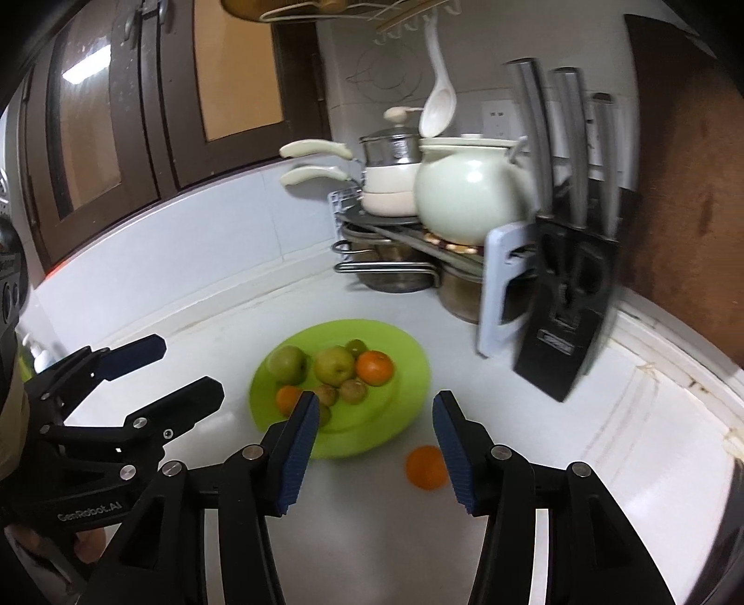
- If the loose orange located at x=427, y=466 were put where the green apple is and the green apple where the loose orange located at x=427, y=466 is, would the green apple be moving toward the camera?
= yes
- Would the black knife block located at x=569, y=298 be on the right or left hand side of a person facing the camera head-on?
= left
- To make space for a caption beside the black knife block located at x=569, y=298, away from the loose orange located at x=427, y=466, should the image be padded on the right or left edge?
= right
